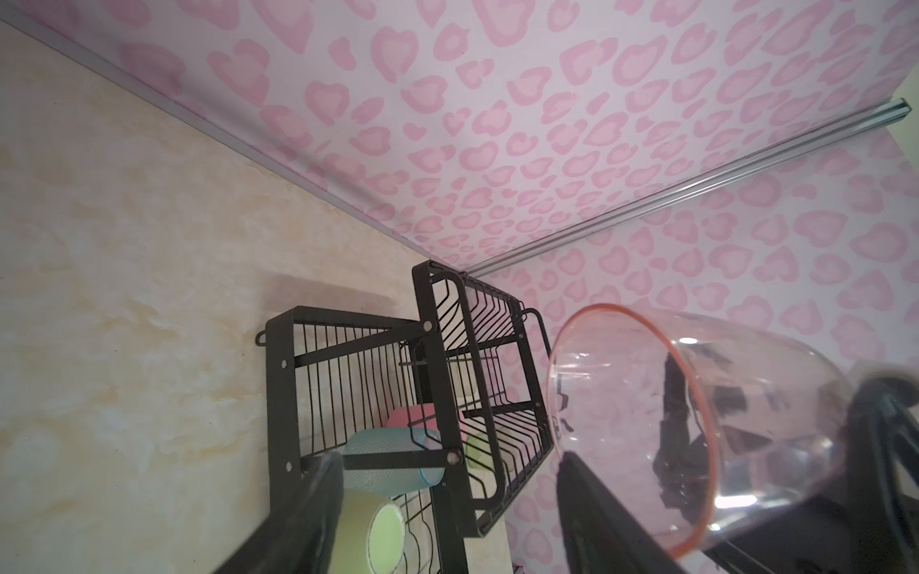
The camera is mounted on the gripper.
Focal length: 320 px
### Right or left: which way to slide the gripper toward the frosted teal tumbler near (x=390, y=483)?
left

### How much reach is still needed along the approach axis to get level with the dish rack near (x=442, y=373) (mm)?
~142 mm

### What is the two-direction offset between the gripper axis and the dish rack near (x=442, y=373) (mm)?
left: 2 mm, then down: 87 mm

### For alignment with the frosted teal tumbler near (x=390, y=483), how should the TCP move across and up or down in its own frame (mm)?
left: 63 mm, then down: 273 mm

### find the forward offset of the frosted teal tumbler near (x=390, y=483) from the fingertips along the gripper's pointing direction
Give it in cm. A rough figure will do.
~18 cm

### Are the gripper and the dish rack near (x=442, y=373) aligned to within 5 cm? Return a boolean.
false

